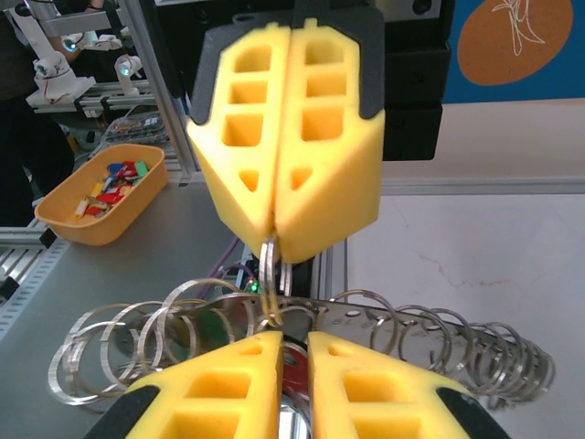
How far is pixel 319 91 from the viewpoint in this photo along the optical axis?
0.308 feet

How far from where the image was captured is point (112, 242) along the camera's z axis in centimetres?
65.4

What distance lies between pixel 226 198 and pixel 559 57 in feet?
2.33

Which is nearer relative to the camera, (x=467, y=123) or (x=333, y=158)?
(x=333, y=158)

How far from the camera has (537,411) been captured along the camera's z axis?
393mm

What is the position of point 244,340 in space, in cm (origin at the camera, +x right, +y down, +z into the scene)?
(-1.1, 2.8, 8.3)

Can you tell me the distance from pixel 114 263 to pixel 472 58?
0.69 m

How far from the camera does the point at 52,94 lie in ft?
3.54

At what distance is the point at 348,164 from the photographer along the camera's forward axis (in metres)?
0.08

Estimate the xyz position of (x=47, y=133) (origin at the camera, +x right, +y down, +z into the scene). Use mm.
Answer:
(-931, -330, 1360)

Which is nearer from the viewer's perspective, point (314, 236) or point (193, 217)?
point (314, 236)

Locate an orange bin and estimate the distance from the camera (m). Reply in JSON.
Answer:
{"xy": [106, 192], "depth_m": 0.736}

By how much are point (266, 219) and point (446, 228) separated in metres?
0.59

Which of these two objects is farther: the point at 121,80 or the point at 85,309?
the point at 121,80

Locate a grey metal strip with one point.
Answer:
(412, 315)

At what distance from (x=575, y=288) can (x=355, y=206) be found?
56.5 centimetres

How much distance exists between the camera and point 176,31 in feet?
0.41

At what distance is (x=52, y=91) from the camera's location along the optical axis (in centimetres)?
108.1

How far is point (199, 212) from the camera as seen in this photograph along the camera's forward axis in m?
0.69
